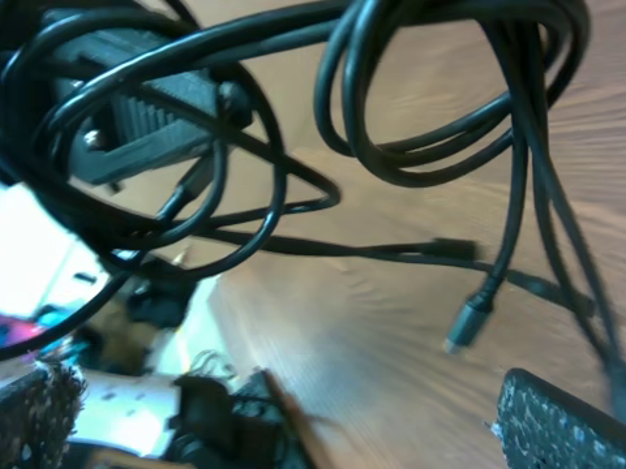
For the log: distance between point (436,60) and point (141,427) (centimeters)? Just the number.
64.9
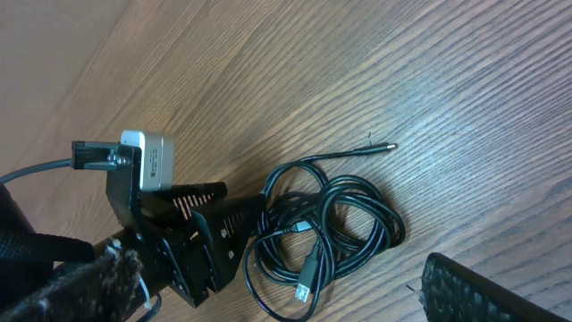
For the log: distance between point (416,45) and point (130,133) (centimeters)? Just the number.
23.8
